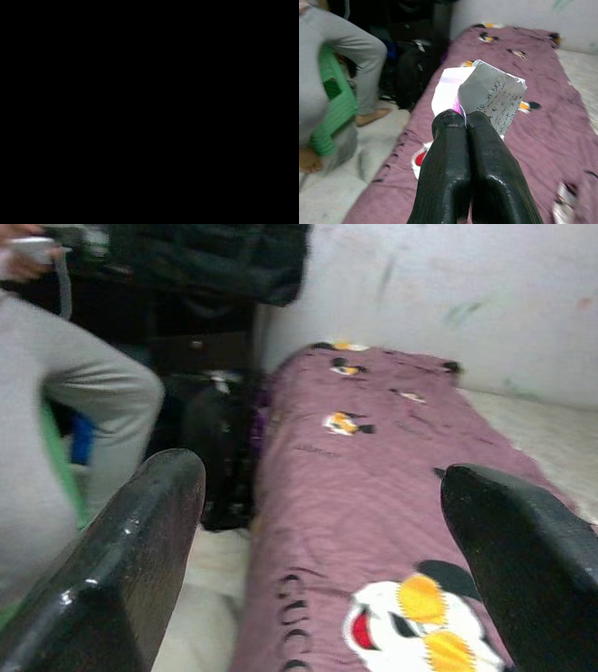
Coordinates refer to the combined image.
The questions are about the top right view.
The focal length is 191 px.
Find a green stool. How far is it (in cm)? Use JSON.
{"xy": [334, 112], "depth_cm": 90.7}
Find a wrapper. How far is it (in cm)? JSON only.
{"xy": [485, 95], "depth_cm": 12.2}
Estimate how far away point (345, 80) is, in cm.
93.6
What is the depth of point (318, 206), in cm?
82.9
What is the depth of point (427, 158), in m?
0.066
